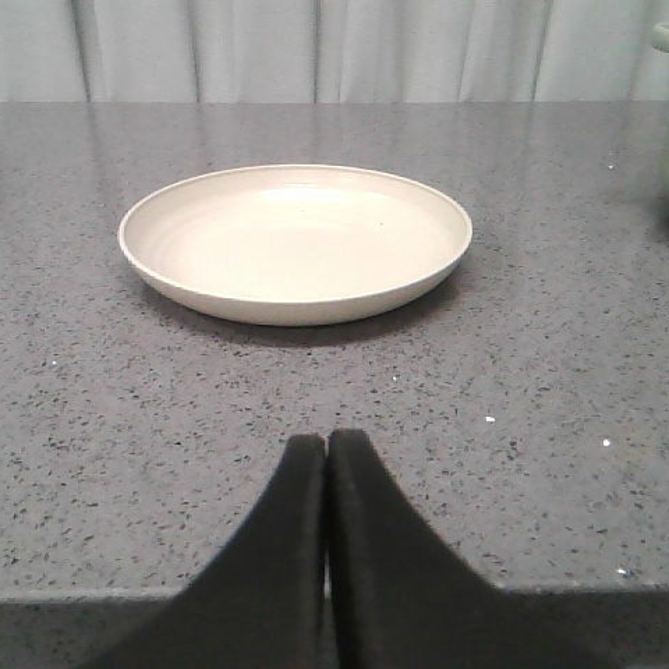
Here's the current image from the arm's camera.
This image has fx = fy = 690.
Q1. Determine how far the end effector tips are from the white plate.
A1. 30.7 centimetres

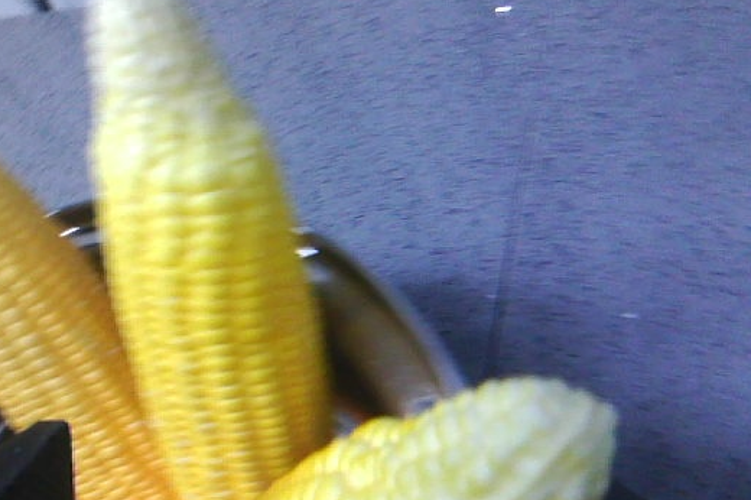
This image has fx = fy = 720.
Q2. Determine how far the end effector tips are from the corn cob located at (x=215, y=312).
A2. 4.4 centimetres

